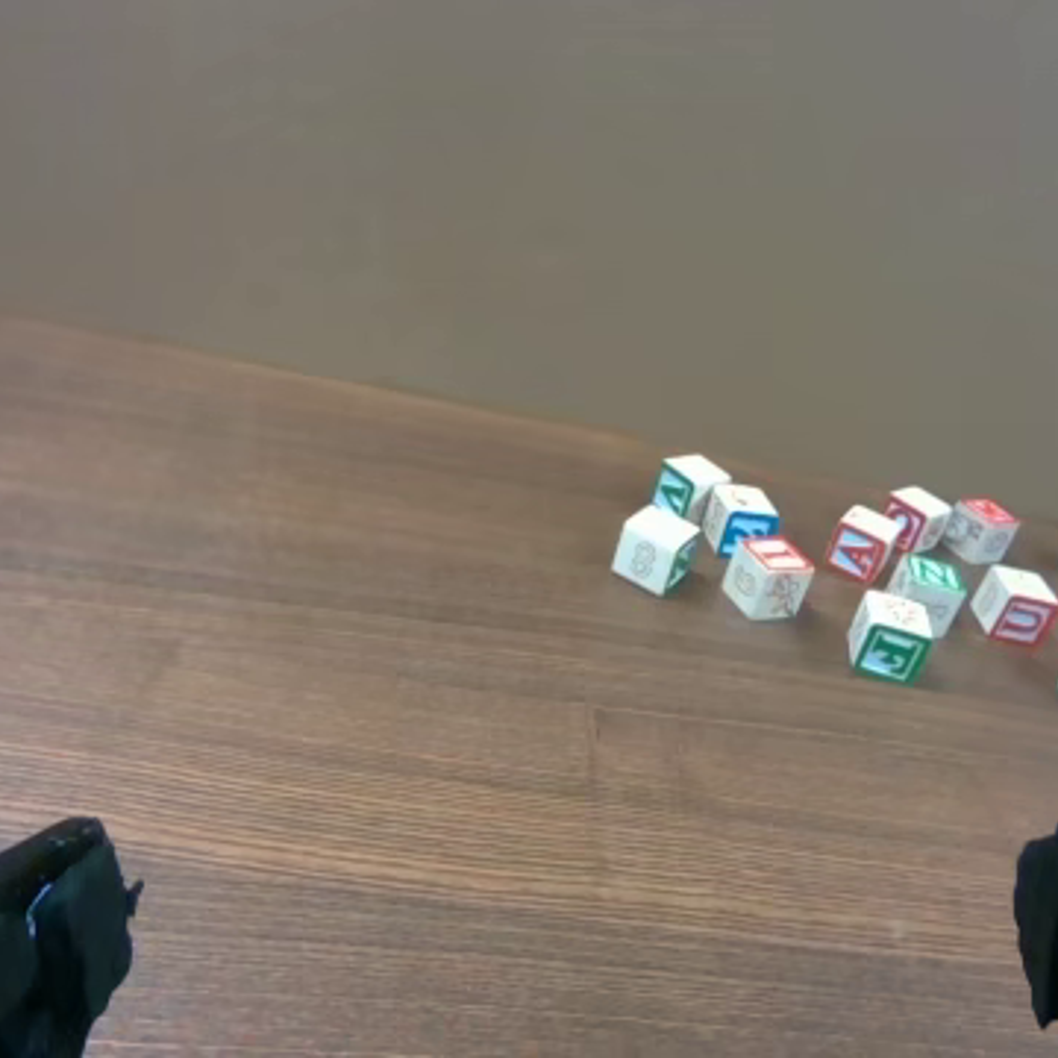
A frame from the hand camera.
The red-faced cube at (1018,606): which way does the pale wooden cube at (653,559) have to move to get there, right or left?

right

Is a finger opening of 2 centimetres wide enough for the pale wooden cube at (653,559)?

no

